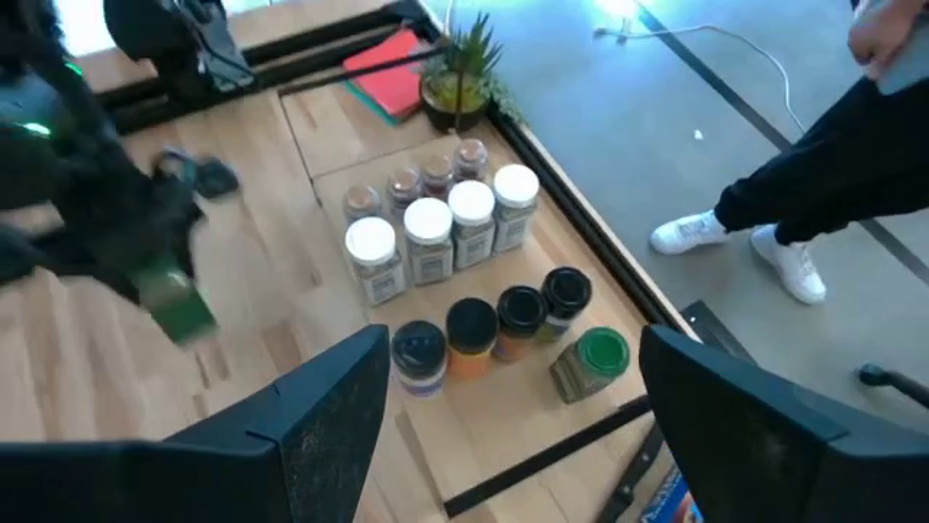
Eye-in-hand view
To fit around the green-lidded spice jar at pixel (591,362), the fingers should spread 4.3 centimeters.
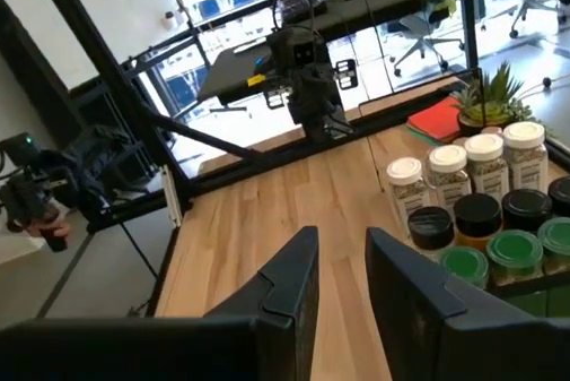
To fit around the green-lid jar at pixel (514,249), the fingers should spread 4.2 centimeters.
